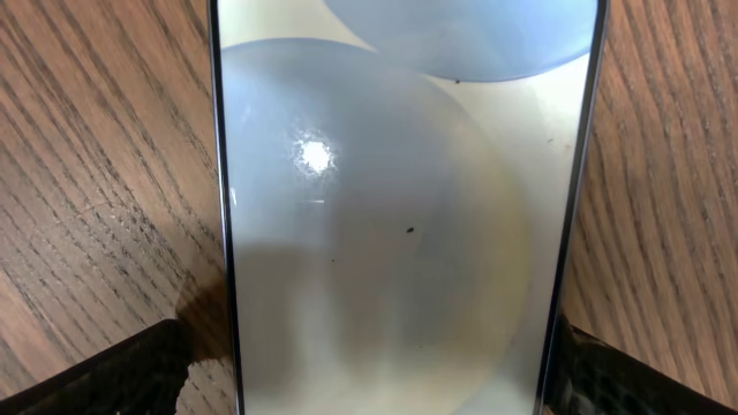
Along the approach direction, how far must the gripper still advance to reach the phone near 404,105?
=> Along the gripper's pointing direction, the phone near 404,105 lies ahead of the fingertips by 0.6 centimetres.
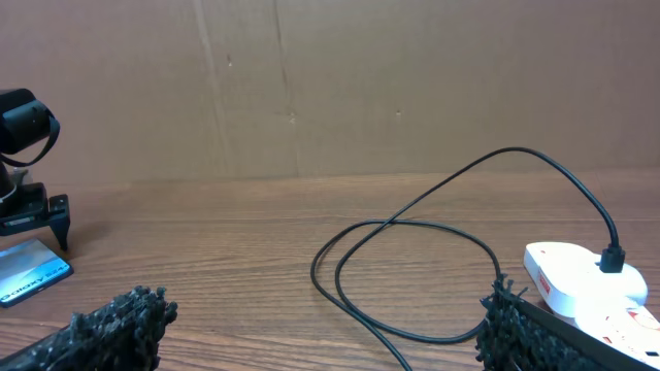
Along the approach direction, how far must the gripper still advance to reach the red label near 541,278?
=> Along the gripper's pointing direction, the red label near 541,278 lies ahead of the fingertips by 16.5 centimetres.
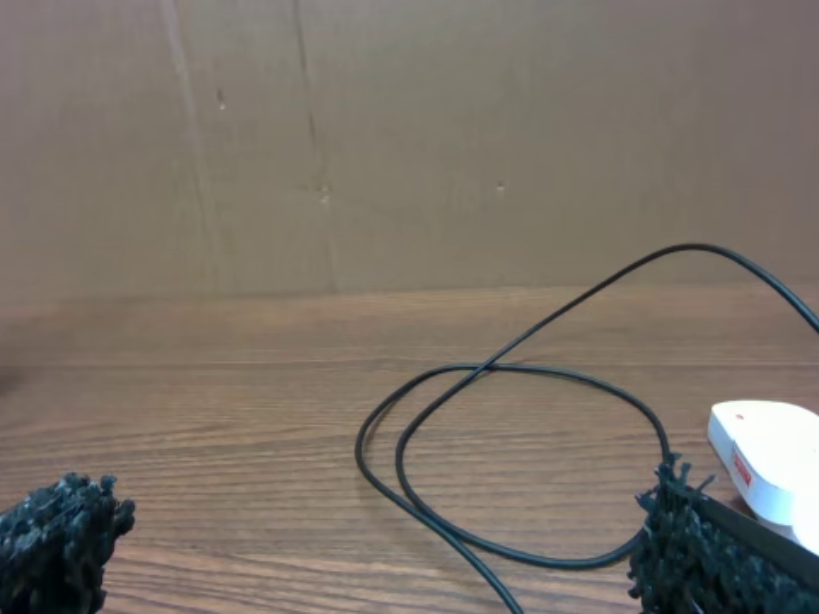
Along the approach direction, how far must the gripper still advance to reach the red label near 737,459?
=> Along the gripper's pointing direction, the red label near 737,459 lies ahead of the fingertips by 16.5 centimetres.
